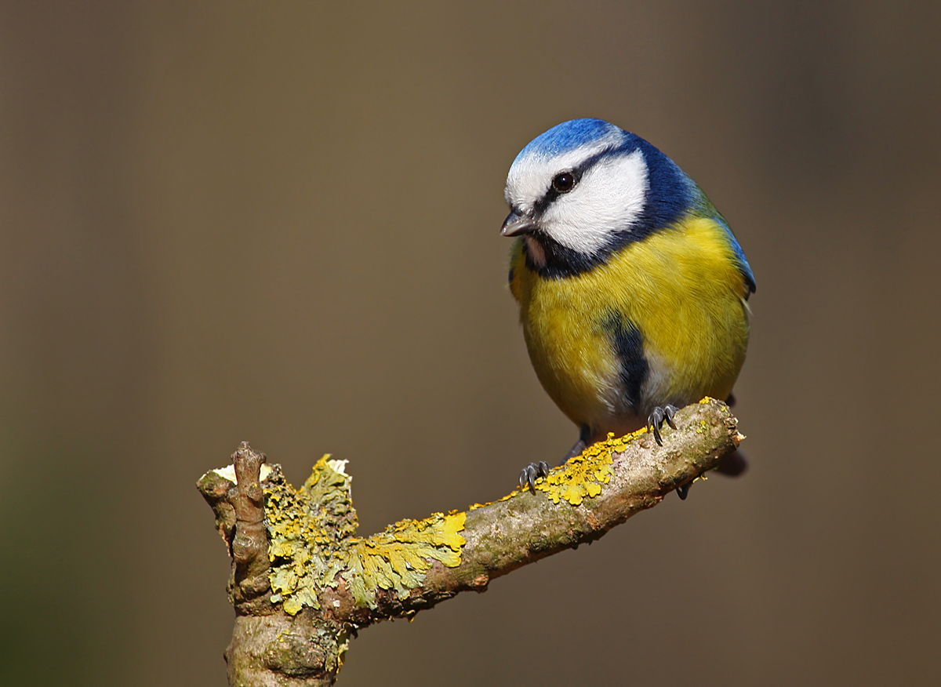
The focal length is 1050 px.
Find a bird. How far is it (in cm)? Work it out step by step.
Pixel: (622, 282)
Edges: (574, 121), (684, 497)
Span in pixels = sqrt((684 - 574)**2 + (497 - 121)**2) = 392 px
Actual span ~ 9.0 cm
Distance = focal length * actual span / span in pixels = 1050 * 9.0 / 392 = 24.1 cm
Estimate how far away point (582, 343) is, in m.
0.242
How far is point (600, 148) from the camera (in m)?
0.247
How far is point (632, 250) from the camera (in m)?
0.239
